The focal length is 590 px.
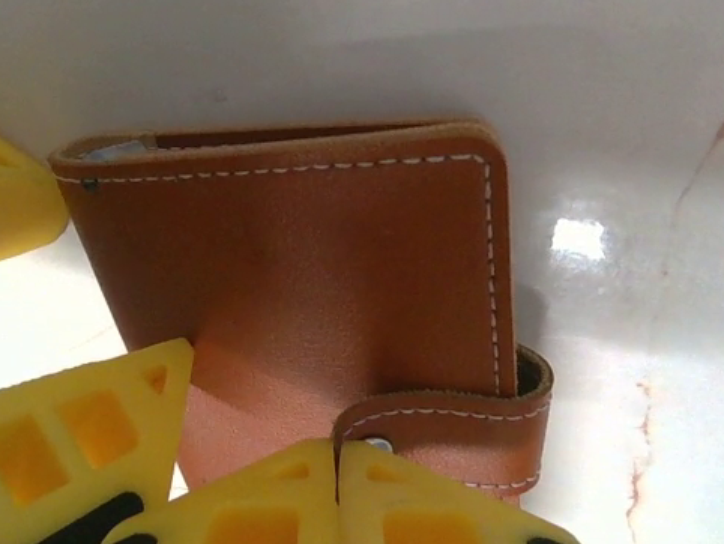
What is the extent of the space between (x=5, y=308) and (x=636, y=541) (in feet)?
0.504

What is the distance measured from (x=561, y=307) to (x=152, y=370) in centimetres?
6.9

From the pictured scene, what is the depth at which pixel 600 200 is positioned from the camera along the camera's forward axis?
9.2 cm

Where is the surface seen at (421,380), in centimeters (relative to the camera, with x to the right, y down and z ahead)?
(0.9, 1.7, 9.5)

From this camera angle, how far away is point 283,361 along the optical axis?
10.0cm

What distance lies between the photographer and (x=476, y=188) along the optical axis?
75 mm

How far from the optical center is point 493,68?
0.278ft

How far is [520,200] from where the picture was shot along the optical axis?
0.094 meters

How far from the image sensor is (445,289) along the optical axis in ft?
0.277

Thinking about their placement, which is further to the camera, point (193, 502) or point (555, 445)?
point (555, 445)

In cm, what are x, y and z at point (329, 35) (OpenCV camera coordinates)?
(-0.5, -3.5, 8.7)

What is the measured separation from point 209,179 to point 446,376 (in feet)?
0.154

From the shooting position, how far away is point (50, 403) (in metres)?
0.076

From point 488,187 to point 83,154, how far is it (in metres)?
0.071

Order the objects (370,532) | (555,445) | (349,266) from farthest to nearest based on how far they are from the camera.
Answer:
(555,445)
(349,266)
(370,532)

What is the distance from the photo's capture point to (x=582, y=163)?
0.089 metres

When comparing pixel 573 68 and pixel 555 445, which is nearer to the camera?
pixel 573 68

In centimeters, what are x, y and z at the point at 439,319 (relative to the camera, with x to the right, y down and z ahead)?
(1.1, 0.7, 8.8)

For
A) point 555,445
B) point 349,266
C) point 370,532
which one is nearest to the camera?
point 370,532

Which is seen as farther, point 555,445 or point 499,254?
point 555,445

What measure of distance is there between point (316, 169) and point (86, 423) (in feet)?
0.159

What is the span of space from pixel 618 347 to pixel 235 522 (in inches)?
2.80

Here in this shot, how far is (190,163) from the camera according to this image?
0.083 meters
